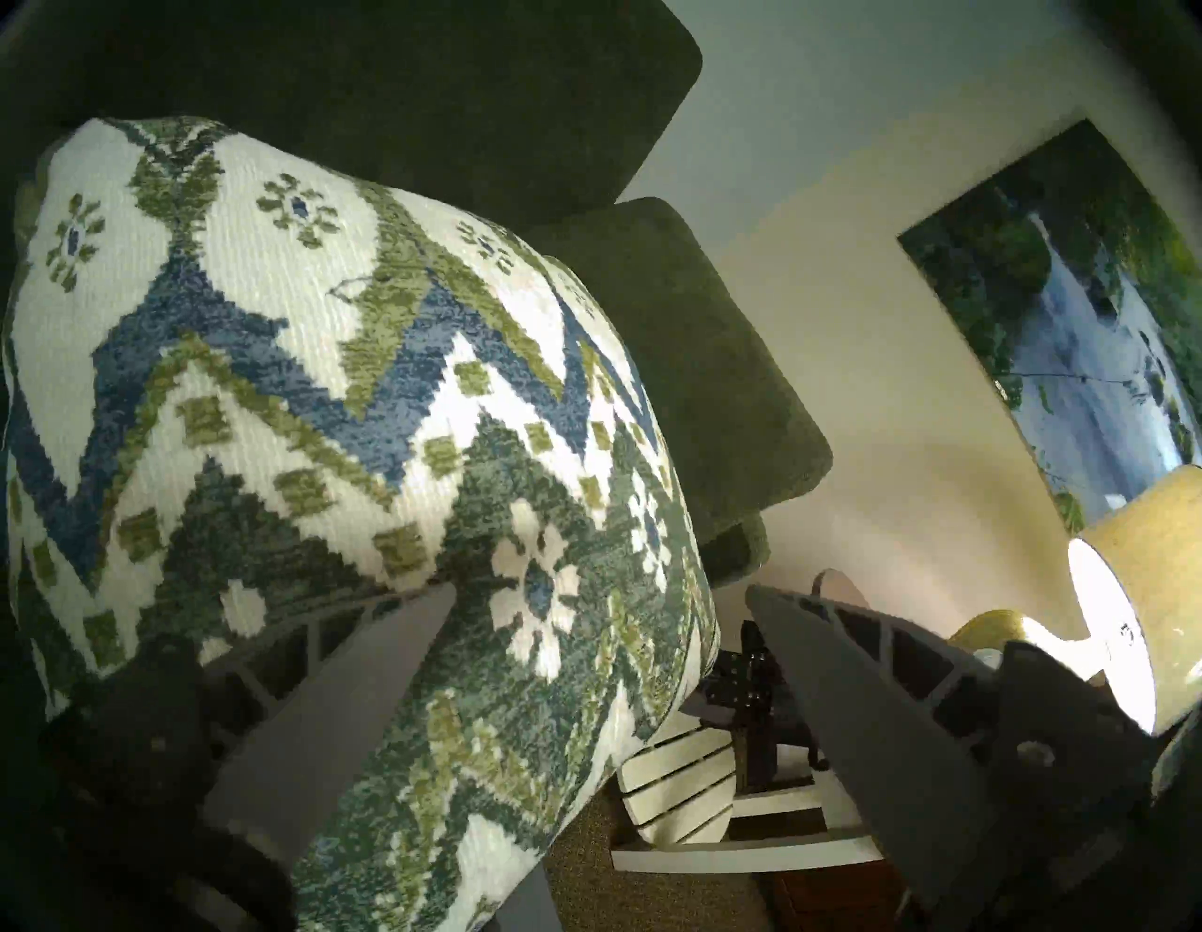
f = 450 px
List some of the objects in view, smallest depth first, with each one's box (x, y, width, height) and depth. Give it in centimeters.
dark green sofa: [0, 0, 831, 585], 51.4 cm
white wooden chair: [611, 712, 271, 161], 99.5 cm

